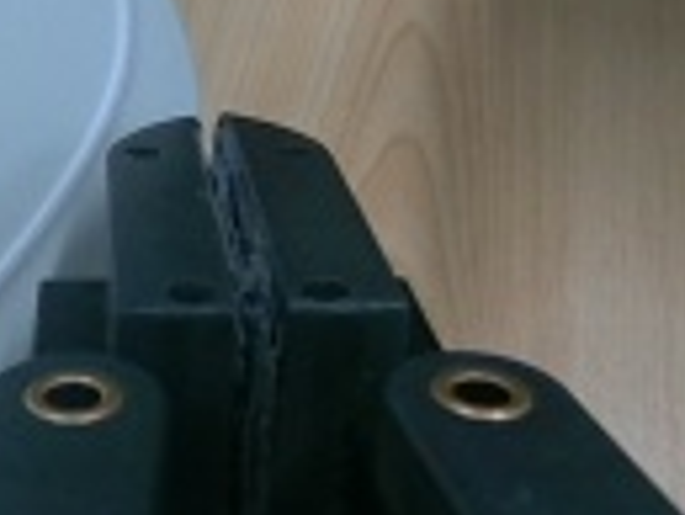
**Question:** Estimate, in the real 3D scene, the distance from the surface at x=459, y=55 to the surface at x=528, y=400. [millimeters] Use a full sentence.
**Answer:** Measured point to point, the surface at x=459, y=55 and the surface at x=528, y=400 are 224 mm apart.

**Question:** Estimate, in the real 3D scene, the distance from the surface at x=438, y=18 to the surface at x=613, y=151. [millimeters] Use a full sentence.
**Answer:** Measured point to point, the surface at x=438, y=18 and the surface at x=613, y=151 are 56 mm apart.

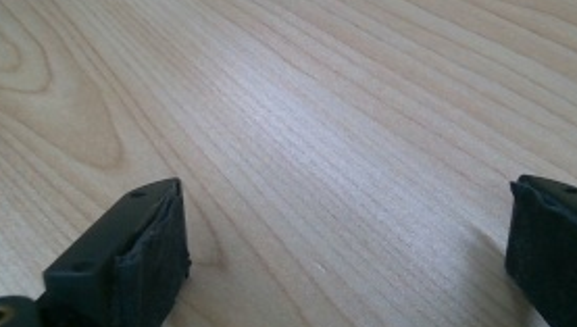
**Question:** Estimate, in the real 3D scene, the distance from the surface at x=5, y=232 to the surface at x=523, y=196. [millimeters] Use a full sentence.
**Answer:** Measured point to point, the surface at x=5, y=232 and the surface at x=523, y=196 are 117 mm apart.

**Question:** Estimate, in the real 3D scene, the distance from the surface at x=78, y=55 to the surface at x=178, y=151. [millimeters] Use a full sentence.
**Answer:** Measured point to point, the surface at x=78, y=55 and the surface at x=178, y=151 are 49 mm apart.

